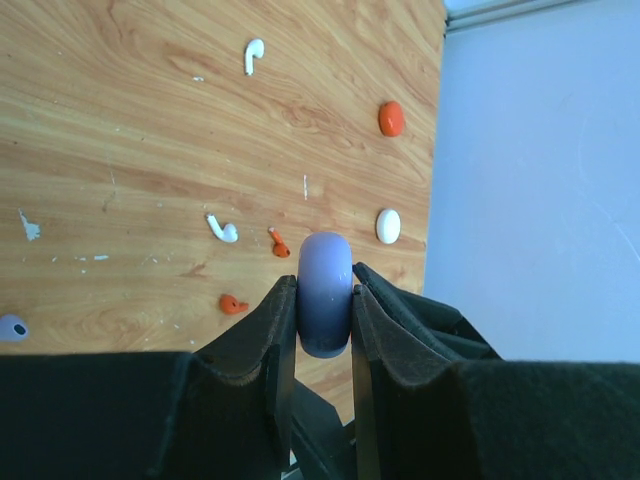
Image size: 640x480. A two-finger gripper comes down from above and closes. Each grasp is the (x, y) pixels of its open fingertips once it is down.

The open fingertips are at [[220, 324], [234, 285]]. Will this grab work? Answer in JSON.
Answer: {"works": true}

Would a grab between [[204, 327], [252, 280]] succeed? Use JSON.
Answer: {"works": true}

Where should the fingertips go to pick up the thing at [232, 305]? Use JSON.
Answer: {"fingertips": [[224, 326], [239, 287]]}

